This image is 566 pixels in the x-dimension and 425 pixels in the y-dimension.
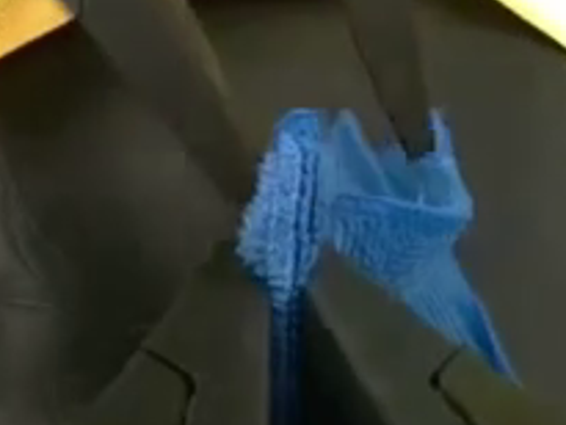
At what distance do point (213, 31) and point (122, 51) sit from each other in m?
0.128

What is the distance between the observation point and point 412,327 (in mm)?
82

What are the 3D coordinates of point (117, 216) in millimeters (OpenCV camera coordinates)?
(-40, 1, 214)

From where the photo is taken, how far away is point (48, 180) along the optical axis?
0.714 ft

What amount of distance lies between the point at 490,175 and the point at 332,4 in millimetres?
70

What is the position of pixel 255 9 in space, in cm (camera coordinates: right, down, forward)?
(-0.8, -5.9, 25.7)

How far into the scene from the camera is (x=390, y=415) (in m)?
0.067

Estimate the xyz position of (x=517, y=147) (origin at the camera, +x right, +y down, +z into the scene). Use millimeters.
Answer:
(60, -17, 238)

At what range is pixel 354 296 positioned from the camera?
8.9 centimetres

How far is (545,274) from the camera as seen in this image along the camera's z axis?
21.8cm

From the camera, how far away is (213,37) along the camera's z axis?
0.249 meters

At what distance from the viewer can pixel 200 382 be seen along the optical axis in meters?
0.069

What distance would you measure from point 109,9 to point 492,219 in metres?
0.130

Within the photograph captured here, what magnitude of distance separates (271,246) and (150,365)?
2.6cm

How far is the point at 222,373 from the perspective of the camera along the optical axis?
0.071 metres

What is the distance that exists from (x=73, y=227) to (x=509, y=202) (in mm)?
107

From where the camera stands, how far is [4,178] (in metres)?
0.217

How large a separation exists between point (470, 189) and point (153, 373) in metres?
0.169
